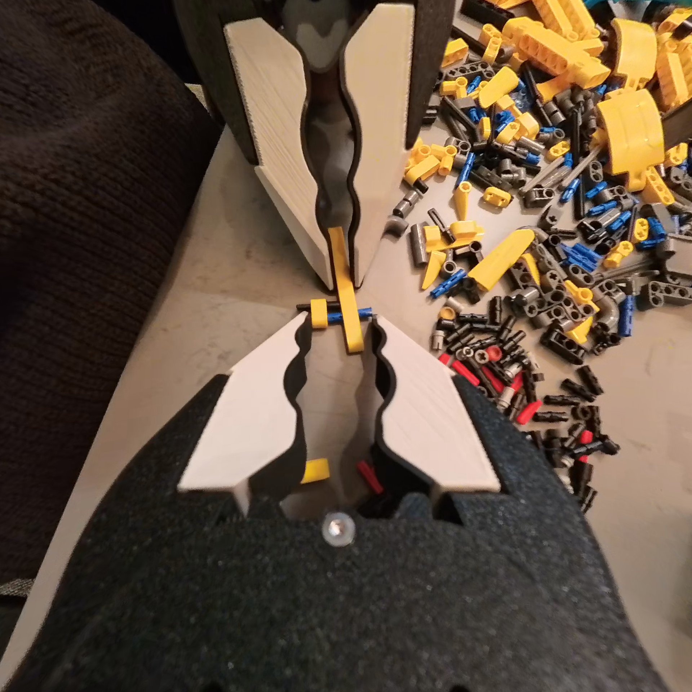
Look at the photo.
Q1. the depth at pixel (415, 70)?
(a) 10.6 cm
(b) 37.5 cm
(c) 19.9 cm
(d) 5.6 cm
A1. (a) 10.6 cm

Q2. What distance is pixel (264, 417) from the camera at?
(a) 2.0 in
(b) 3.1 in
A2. (b) 3.1 in

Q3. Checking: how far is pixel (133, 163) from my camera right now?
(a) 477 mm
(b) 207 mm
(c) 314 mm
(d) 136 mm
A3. (d) 136 mm

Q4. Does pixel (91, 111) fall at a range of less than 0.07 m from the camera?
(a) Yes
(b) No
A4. (b) No

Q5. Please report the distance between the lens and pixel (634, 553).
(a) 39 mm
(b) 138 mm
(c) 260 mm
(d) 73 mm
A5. (b) 138 mm

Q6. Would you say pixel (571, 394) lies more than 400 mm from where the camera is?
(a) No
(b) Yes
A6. (a) No

